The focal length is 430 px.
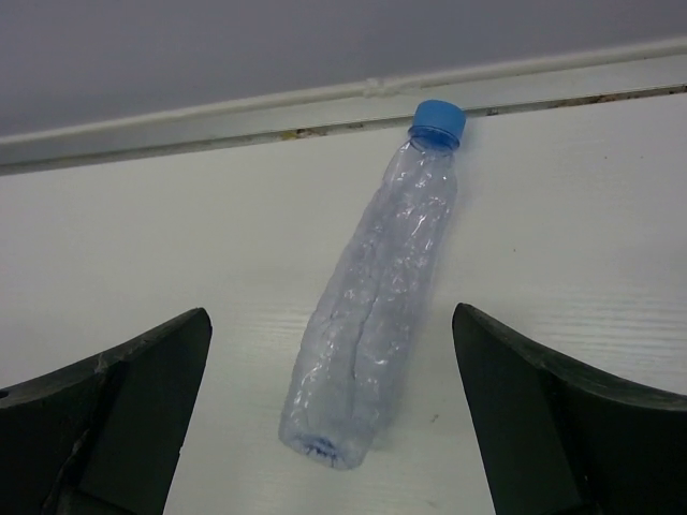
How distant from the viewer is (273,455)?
29.4 centimetres

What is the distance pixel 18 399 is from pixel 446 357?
230mm

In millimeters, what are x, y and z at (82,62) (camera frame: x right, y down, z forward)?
(-195, -147, 311)

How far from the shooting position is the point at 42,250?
0.40 metres

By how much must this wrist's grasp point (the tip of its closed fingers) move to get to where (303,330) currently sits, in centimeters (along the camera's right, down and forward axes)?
(-2.5, 3.0, 15.1)

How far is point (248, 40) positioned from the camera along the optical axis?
27.5 cm

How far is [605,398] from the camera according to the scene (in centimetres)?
6.8

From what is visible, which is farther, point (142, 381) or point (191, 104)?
point (191, 104)

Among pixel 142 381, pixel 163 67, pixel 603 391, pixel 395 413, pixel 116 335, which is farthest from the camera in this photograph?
pixel 116 335

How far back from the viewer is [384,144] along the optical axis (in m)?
0.30

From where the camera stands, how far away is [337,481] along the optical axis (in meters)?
0.28

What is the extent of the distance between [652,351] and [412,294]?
134mm

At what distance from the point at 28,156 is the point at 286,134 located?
0.29 meters

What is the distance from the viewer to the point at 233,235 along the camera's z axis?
1.084ft

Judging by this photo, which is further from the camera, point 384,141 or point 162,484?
point 384,141

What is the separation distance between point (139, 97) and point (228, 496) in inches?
12.74

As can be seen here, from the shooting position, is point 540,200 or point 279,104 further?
point 279,104

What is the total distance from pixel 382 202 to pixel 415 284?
5.9cm

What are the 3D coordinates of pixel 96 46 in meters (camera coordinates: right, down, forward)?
(-0.173, -0.149, 0.292)

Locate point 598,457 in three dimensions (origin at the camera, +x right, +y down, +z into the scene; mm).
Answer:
(38, 30, 63)

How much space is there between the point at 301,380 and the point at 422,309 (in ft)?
0.28

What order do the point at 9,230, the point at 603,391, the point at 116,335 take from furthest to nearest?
the point at 9,230, the point at 116,335, the point at 603,391

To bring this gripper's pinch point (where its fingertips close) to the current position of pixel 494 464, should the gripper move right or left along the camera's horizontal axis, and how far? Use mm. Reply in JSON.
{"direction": "right", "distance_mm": 44}

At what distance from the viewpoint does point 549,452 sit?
0.08m

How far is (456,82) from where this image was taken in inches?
11.48

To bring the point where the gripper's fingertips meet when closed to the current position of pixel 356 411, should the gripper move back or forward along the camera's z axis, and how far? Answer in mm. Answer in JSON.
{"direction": "forward", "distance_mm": 95}

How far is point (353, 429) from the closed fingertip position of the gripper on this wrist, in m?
0.12
